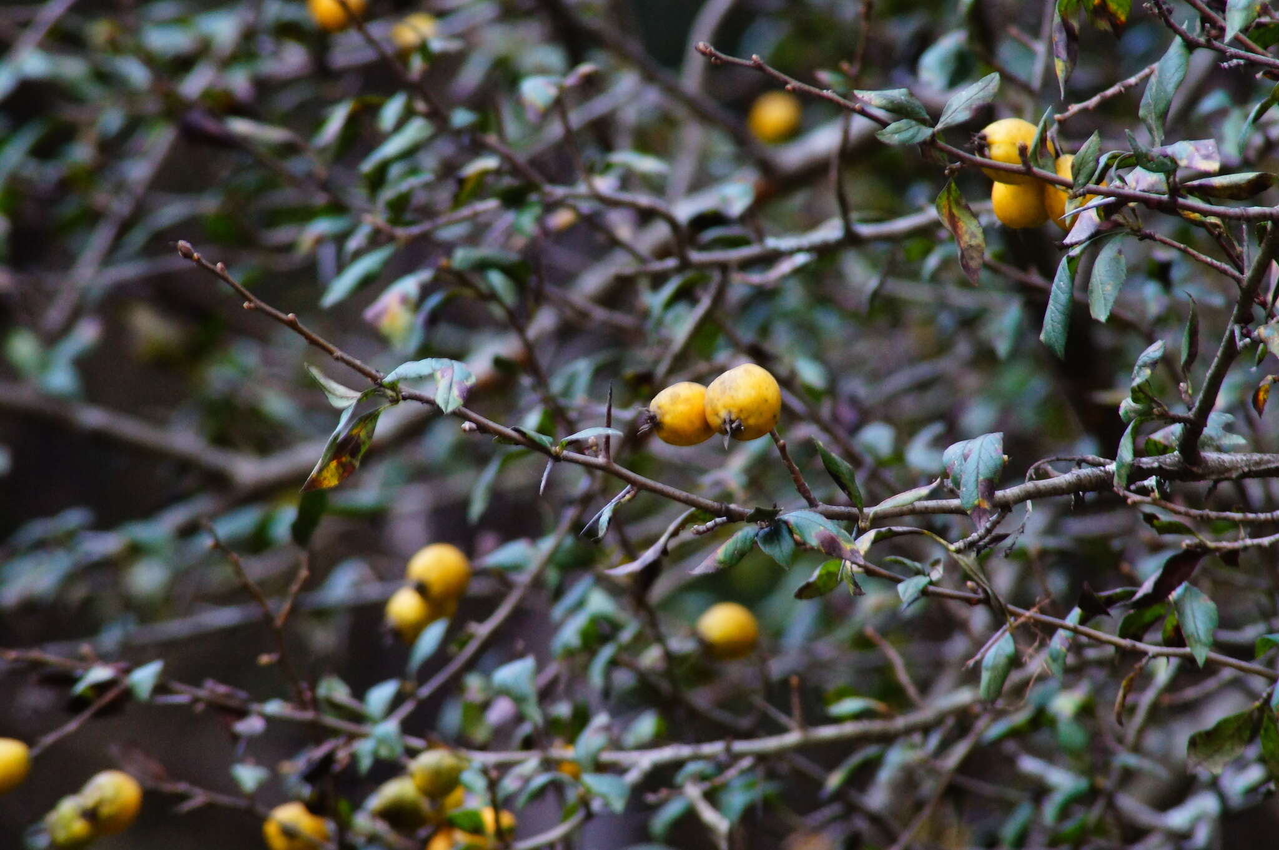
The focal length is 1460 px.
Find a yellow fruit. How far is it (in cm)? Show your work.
Location: (743, 403)
Endpoints: (707, 421), (778, 386)
Apparent size = sqrt((778 - 707)**2 + (421 - 386)**2) = 79 px
Real size ~ 2.1 cm
Depth = focal length * real size / apparent size = 1460 * 2.1 / 79 = 38.8 cm
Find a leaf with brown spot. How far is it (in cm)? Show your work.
Location: (963, 229)
Endpoints: (947, 182), (976, 284)
Apparent size = sqrt((976 - 947)**2 + (284 - 182)**2) = 106 px
Real size ~ 2.9 cm
Depth = focal length * real size / apparent size = 1460 * 2.9 / 106 = 39.9 cm
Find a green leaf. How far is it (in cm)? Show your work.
Location: (1163, 88)
Endpoints: (1150, 135), (1180, 39)
Apparent size = sqrt((1180 - 1150)**2 + (135 - 39)**2) = 101 px
Real size ~ 2.8 cm
Depth = focal length * real size / apparent size = 1460 * 2.8 / 101 = 40.5 cm
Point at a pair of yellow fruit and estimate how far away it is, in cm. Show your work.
Location: (717, 408)
Endpoints: (649, 421), (780, 395)
Apparent size = sqrt((780 - 649)**2 + (421 - 395)**2) = 134 px
Real size ~ 3.7 cm
Depth = focal length * real size / apparent size = 1460 * 3.7 / 134 = 40.3 cm
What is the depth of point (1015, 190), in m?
0.416
